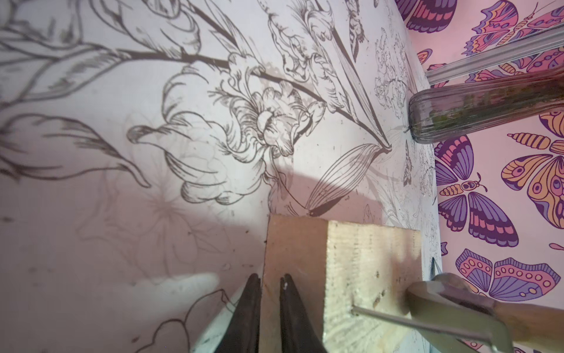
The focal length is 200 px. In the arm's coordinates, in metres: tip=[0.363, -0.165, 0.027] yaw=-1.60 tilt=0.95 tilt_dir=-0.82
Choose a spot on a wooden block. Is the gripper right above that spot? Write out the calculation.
Wooden block: at (335, 276)
Spot straight below the gripper: (251, 275)
Error right in the image ≈ 0.016 m
Error up in the image ≈ 0.005 m
Image right, in the arm's axes = (cos(yaw), sin(yaw)) = (cos(-1.60), sin(-1.60)) = (-0.029, -1.000)
Image up, in the arm's axes = (-sin(yaw), cos(yaw)) = (1.000, -0.029)
Move = error right × image right + error up × image up = 0.016 × (-0.029, -1.000) + 0.005 × (1.000, -0.029) = (0.005, -0.016) m
Goal = tip + move = (0.363, -0.165) + (0.005, -0.016) = (0.368, -0.181) m
Distance to move = √(0.005² + (-0.016)²) = 0.017 m
Lined up (within 0.02 m)? 0.017 < 0.02, so yes
